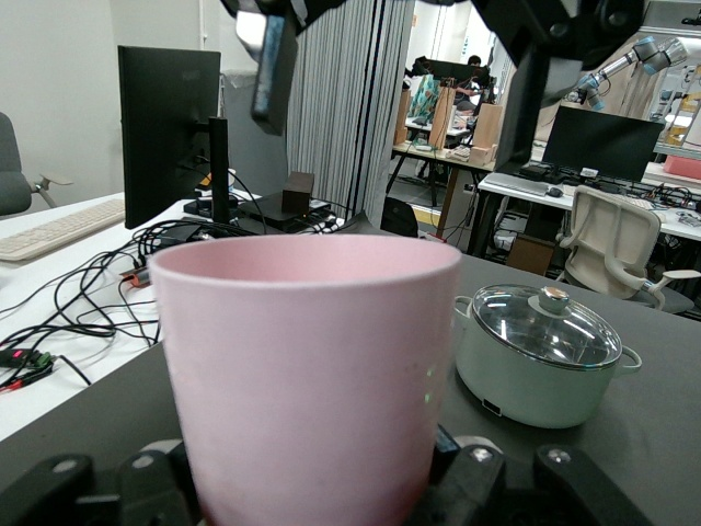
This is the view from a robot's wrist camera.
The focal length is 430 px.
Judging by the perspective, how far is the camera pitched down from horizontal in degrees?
Approx. 25 degrees.
